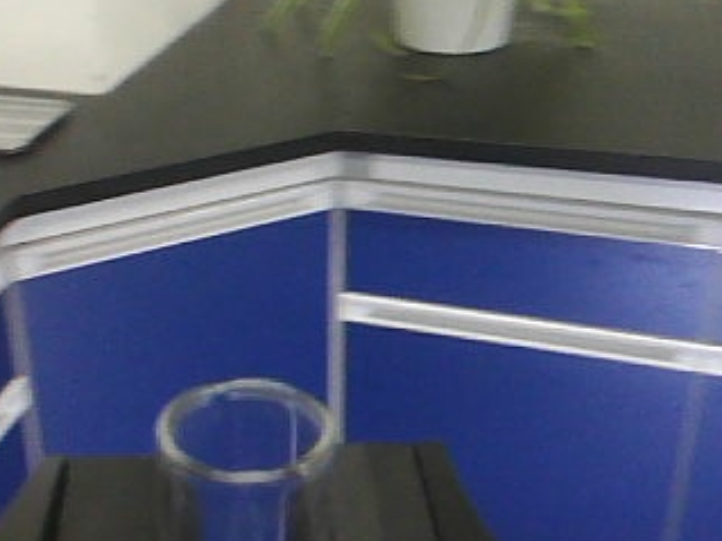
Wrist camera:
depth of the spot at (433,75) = 133 cm
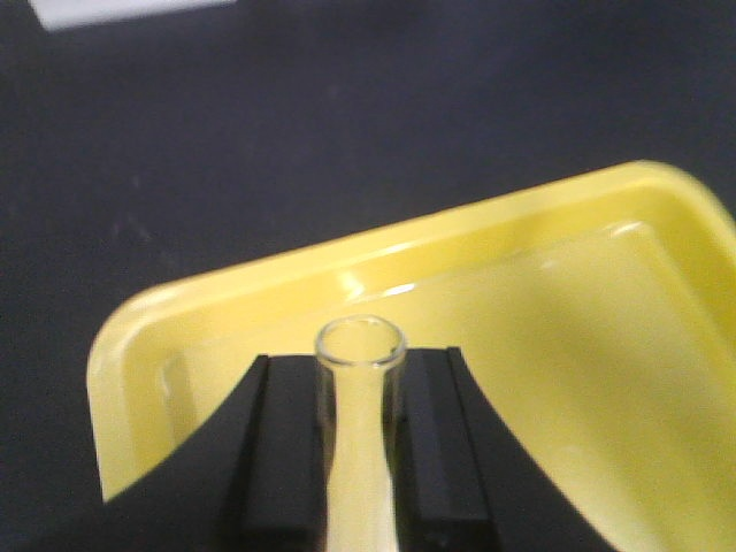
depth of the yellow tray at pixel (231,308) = 28 cm
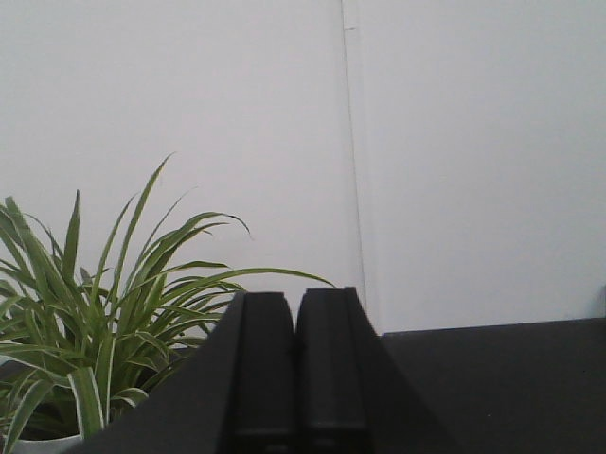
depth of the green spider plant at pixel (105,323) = 52 cm
